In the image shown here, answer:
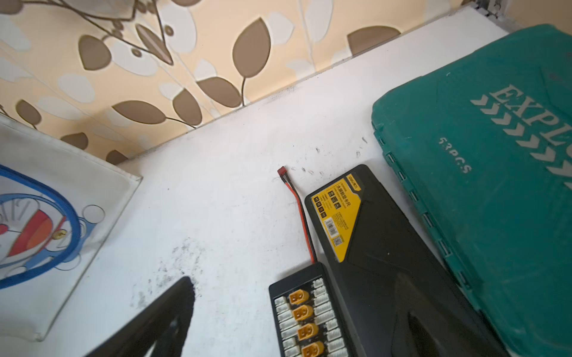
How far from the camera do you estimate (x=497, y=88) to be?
0.193 meters

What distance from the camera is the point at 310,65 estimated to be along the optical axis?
44.5cm

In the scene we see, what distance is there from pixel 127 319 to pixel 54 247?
214 mm

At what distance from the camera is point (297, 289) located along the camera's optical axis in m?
0.208

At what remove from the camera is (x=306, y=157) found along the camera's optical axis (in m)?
0.318

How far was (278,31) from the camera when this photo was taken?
0.396m

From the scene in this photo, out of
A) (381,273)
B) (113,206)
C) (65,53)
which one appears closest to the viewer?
(381,273)

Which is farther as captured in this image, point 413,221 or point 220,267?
point 220,267

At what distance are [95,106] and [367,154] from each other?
586mm

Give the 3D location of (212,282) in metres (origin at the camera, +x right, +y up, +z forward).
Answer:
(-0.110, -0.140, 0.279)

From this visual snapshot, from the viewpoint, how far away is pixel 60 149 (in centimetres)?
38.2

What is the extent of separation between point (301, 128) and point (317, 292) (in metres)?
0.247

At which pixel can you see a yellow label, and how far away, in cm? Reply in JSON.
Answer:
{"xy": [337, 214], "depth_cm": 22.5}

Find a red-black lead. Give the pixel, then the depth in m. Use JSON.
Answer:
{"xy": [297, 201], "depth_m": 0.272}

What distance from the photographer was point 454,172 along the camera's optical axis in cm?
17.4

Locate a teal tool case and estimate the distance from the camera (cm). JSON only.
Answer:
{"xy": [495, 155], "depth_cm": 16.7}

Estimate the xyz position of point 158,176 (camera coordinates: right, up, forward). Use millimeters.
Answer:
(-321, -4, 486)

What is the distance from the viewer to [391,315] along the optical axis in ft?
0.547

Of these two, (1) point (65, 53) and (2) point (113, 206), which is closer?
(1) point (65, 53)

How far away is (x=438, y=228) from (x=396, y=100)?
0.140m

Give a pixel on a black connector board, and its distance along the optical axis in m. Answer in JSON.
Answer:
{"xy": [306, 321], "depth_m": 0.190}
